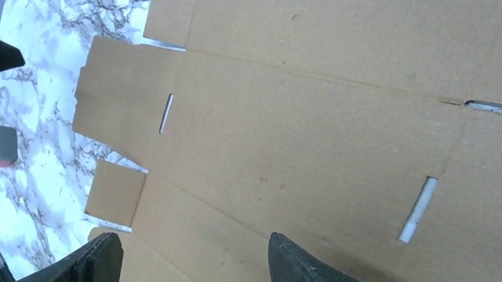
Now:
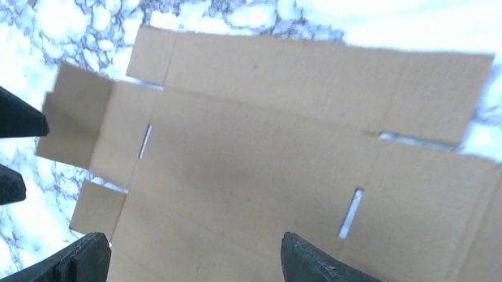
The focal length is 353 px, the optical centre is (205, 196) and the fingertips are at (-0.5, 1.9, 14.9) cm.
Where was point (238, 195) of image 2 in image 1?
[271, 181]
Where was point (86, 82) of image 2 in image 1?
[112, 52]
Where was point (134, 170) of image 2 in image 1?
[154, 146]
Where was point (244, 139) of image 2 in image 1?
[280, 111]
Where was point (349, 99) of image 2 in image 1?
[423, 55]
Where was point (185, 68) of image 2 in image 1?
[210, 24]
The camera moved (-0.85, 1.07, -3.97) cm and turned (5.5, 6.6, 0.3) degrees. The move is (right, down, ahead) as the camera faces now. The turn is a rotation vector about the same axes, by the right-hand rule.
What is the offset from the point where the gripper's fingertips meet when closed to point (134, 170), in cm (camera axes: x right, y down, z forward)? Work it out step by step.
Same point in image 1: (154, 146)
Lens distortion: small
Without the rotation = (154, 146) rotated by (-5.5, -6.6, -0.3) degrees = (112, 180)
Disparity in x = 112 - 134 = -22 px
Pixels from centre = 112 - 205 = -93 px
Depth = (focal length * move right - pixels from centre * move ahead) / disparity = (353 * (-0.85) - (-93) * (-3.97)) / (-22) = (-300.05 - 369.21) / (-22) = -669.26 / (-22) = 30.4 cm
Right of the camera = (x - centre x) * depth / focal length = (134 - 205) * 30.4 / 353 = -6.1 cm
Down from the camera = (y - centre y) * depth / focal length = (170 - 196) * 30.4 / 353 = -2.2 cm
Offset = (right, down, depth) - fingertips = (-6.1, -2.2, 30.4) - (-0.5, 1.9, 14.9) = (-5.6, -4.1, 15.5) cm
Is that point where the fingertips would close? no
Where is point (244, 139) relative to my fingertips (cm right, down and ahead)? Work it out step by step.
Same point in image 1: (280, 111)
Lens distortion: small
Without the rotation = (280, 111) rotated by (-5.5, -6.6, -0.3) degrees = (237, 147)
Disparity in y = 147 - 139 = 8 px, too small to triangulate
Depth ≈ 24.5 cm
Right of the camera = (x - centre x) * depth / focal length = (244 - 205) * 24.5 / 353 = 2.7 cm
Down from the camera = (y - centre y) * depth / focal length = (139 - 196) * 24.5 / 353 = -4.0 cm
Offset = (right, down, depth) - fingertips = (2.7, -4.0, 24.5) - (-0.5, 1.9, 14.9) = (3.2, -5.9, 9.6) cm
Is that point where the fingertips would close? no
